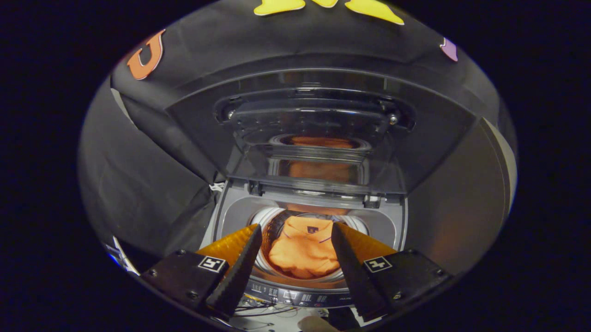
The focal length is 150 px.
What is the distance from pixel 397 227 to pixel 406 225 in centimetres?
2.0

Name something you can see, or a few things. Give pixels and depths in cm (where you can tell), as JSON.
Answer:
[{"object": "washer", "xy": [397, 221], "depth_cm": 18.8}, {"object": "small square marker", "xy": [211, 263], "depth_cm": 6.0}, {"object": "open drum", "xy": [272, 226]}]

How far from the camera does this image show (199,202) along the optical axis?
0.857m

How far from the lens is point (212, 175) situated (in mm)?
876

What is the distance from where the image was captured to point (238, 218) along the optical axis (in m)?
0.253

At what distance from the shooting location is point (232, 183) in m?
0.268

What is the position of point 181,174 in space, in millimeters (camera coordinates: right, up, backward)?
(-714, -47, -685)

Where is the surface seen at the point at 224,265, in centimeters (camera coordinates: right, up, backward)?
(-4.8, -7.1, -6.3)

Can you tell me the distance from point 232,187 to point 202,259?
21.4cm

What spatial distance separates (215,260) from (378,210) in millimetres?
220

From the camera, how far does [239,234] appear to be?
0.393ft

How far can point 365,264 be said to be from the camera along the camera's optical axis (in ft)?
0.221

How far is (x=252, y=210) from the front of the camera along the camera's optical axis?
10.49 inches

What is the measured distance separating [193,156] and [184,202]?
1.265 ft

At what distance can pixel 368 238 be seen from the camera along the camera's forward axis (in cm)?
11.0
